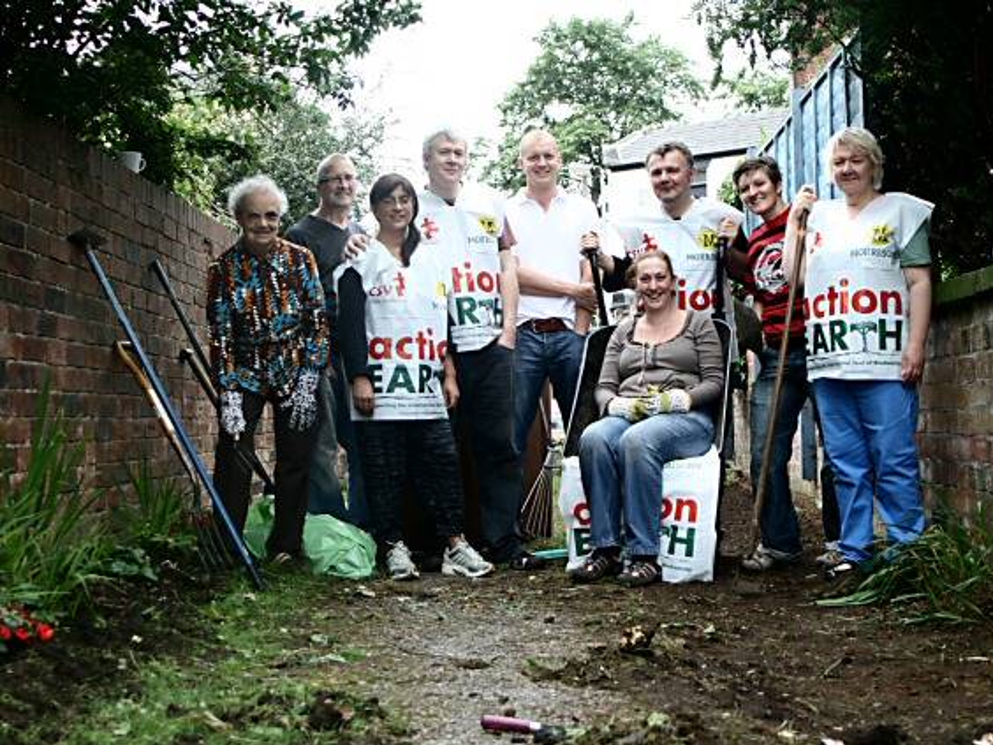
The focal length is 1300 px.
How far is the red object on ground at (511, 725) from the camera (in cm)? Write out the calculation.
Edges: (479, 722), (543, 727)
Actual span ≈ 15.5 cm
Span in pixels = sqrt((543 - 479)^2 + (727 - 722)^2) = 64 px
Depth = focal length * actual span / span in pixels = 1300 * 15.5 / 64 = 314.8 cm
